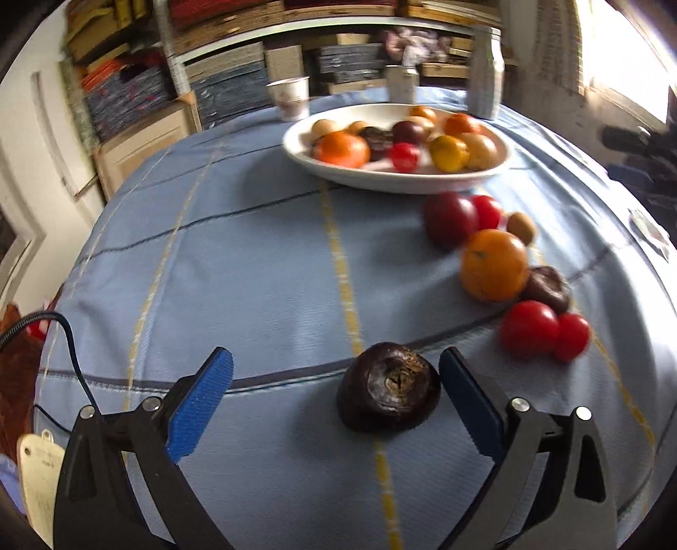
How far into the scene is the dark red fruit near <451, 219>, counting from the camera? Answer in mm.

about 151 mm

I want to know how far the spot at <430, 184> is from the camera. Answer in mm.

about 177 mm

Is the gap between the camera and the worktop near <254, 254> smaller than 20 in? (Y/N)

Y

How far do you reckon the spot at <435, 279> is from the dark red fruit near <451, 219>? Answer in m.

about 0.040 m

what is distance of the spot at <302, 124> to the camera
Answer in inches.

about 11.3 in

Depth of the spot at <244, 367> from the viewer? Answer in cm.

about 13.5 cm

